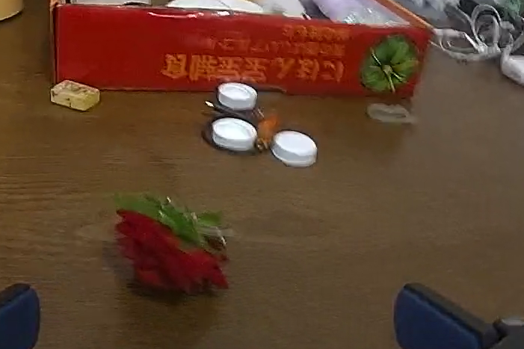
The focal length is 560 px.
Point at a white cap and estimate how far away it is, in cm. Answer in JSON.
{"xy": [294, 149], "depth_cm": 37.2}
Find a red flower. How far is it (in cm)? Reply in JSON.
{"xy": [166, 264], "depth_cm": 24.0}
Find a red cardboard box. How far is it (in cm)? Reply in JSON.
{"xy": [111, 48], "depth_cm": 41.1}
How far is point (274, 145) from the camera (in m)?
0.378
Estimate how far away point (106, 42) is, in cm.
40.7
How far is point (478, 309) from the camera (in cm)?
26.9
